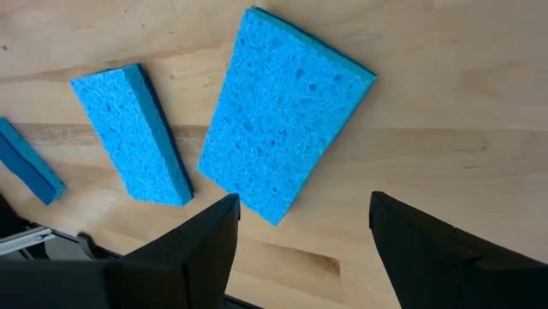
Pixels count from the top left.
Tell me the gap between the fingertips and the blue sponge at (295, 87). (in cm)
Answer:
5
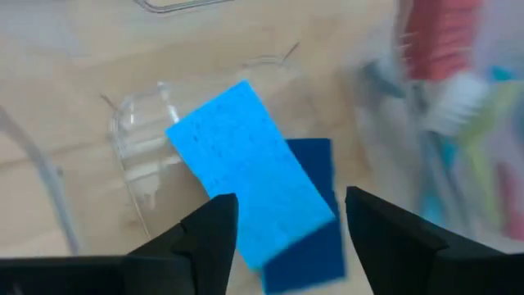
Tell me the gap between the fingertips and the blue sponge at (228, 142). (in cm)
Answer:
7
